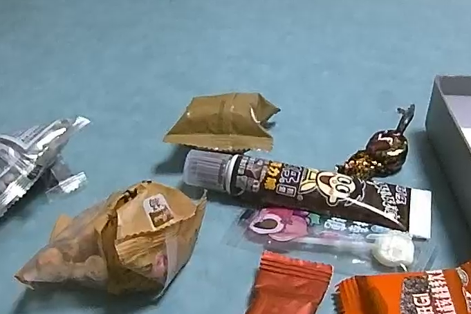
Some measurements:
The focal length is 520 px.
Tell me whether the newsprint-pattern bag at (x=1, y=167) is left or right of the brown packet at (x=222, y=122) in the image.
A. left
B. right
A
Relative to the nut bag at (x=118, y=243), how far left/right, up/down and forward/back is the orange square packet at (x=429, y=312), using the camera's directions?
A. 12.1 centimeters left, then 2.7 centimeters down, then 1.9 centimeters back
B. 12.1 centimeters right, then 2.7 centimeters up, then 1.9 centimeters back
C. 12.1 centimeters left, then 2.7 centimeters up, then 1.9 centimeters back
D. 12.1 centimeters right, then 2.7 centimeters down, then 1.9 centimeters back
D
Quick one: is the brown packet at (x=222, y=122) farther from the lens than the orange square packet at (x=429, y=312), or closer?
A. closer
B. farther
B
